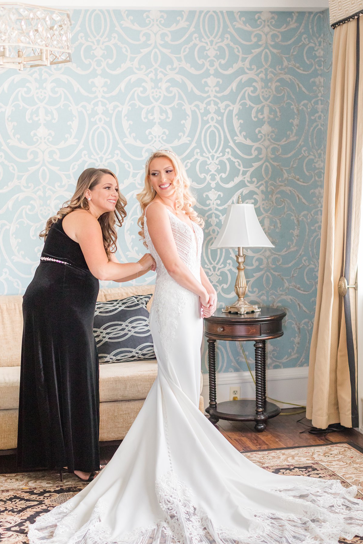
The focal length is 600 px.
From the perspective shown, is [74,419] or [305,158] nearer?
[74,419]

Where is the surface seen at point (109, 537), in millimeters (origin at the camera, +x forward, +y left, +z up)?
(2342, 288, -1062)

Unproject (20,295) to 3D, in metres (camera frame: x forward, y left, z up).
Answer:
(4.15, 1.13, -0.16)

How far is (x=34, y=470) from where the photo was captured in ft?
11.0

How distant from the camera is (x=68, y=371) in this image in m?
3.03

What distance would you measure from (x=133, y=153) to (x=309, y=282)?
5.44 ft

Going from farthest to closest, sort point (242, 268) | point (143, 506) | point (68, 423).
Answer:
1. point (242, 268)
2. point (68, 423)
3. point (143, 506)

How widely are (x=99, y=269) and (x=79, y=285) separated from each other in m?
0.19

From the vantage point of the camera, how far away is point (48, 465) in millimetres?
3117

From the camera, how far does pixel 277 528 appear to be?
2.40 metres

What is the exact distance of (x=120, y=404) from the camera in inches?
137

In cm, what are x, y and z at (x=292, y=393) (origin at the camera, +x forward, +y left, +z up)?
(460, -86, -94)

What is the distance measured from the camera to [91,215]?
3040mm

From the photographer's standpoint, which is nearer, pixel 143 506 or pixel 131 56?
pixel 143 506

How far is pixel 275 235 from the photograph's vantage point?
4.56 meters

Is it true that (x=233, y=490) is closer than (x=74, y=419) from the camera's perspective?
Yes

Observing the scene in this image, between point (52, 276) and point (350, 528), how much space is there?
183 cm

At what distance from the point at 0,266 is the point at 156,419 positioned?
202 centimetres

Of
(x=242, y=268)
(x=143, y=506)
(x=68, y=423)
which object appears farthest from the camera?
(x=242, y=268)

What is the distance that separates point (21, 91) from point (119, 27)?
824mm

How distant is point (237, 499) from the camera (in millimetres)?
2545

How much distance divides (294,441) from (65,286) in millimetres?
1813

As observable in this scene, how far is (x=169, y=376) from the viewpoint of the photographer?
108 inches
